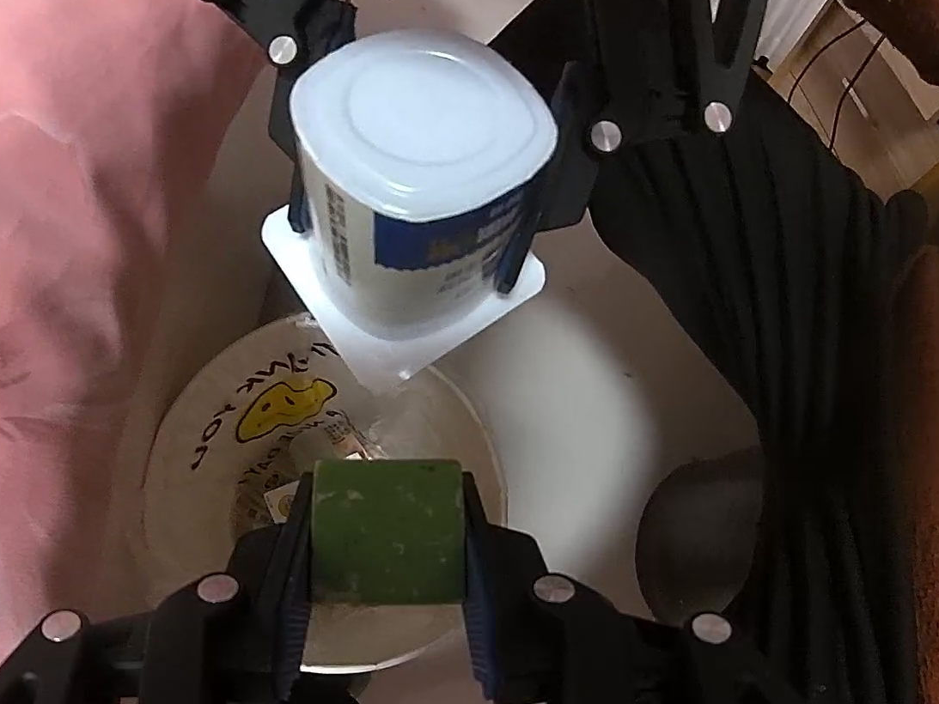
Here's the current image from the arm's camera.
If you rotated this photo by 180 degrees, would the white plastic cup be the higher of the two, compared with the green block at (387, 528)?
no

Viewing this photo on a small screen that starts at the top and scrolls down, which of the white plastic cup or the green block at (387, 528) comes into view last?
the green block

